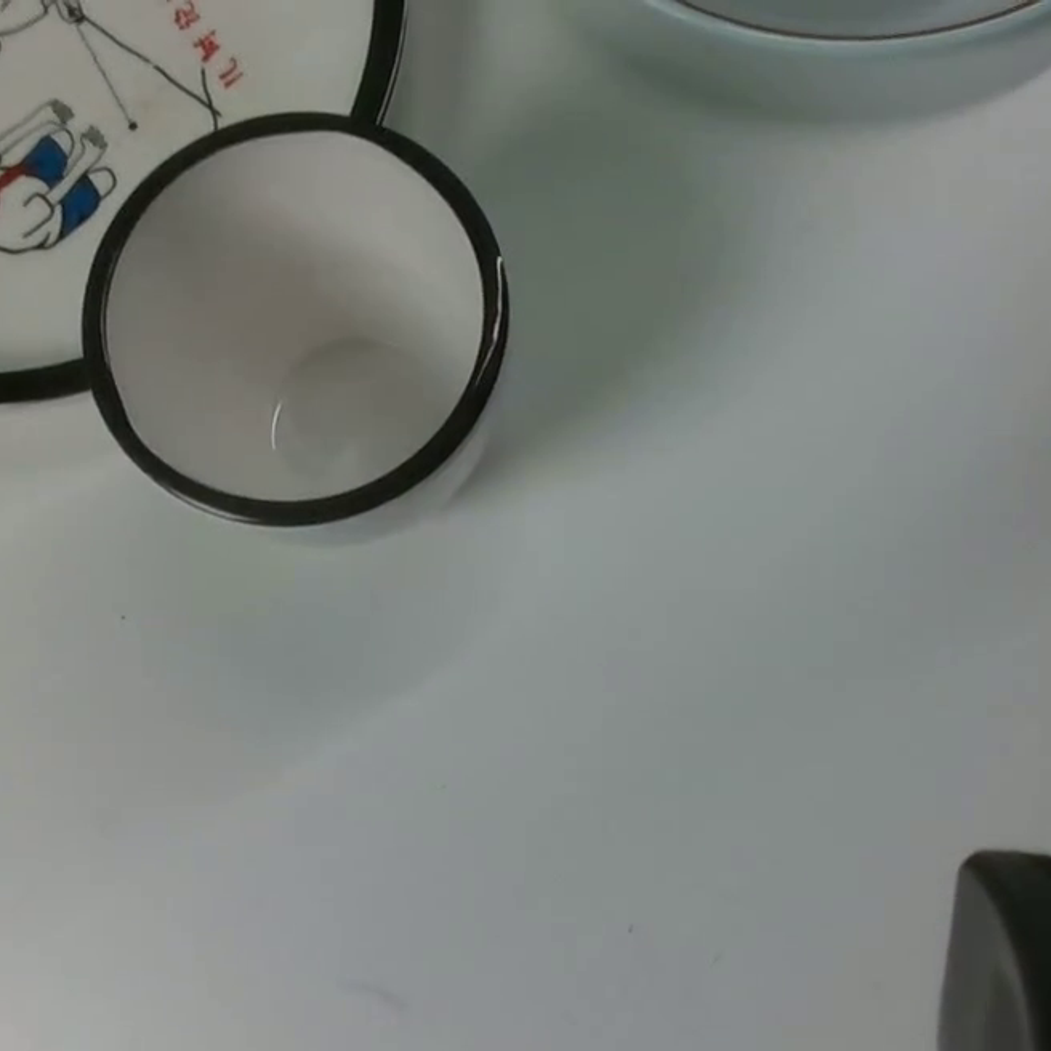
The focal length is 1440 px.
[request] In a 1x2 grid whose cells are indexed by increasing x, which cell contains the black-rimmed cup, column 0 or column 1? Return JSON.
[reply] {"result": "column 0"}
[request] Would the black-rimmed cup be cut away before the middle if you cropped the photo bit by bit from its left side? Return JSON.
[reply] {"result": "yes"}
